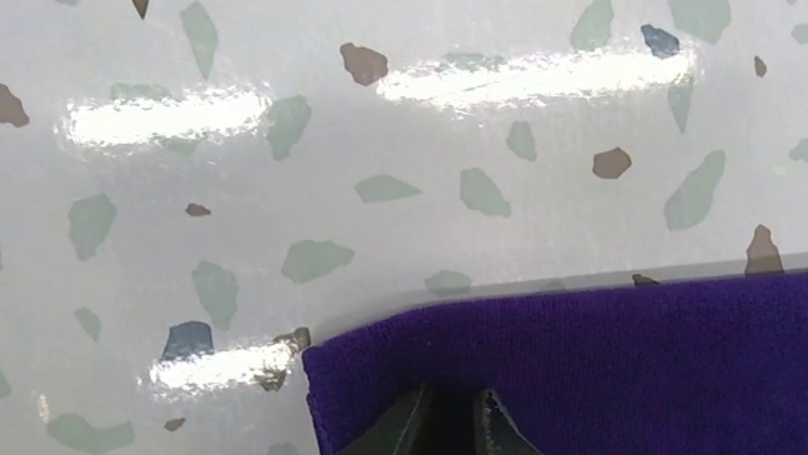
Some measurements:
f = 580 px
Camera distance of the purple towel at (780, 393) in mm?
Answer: 163 millimeters
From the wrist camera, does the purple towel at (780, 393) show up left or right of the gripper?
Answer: right
